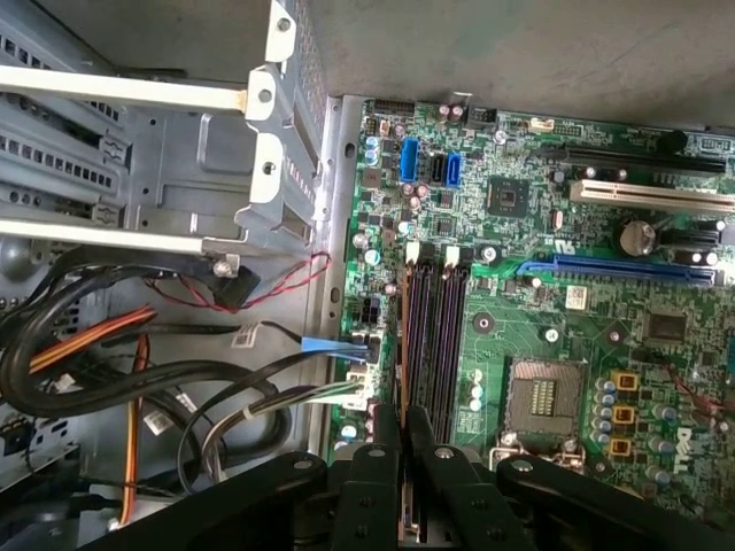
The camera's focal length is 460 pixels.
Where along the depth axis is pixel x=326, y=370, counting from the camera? 266 mm
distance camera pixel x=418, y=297 250 mm
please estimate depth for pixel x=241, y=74 251 mm
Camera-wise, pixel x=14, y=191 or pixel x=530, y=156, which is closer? Pixel x=14, y=191
